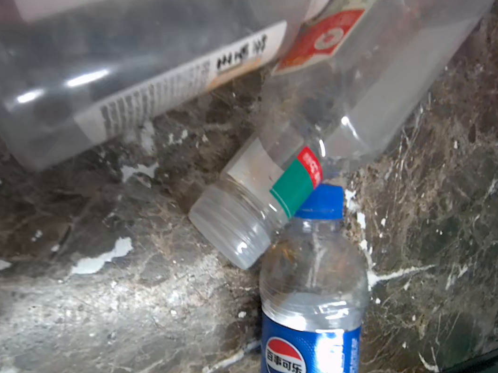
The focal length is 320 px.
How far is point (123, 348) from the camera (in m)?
0.168
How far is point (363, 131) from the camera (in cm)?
14.4
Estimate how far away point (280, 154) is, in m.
0.146
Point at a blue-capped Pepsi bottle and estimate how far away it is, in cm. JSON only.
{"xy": [315, 294], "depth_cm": 16.6}
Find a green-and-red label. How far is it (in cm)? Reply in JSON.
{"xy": [302, 177], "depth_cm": 14.5}
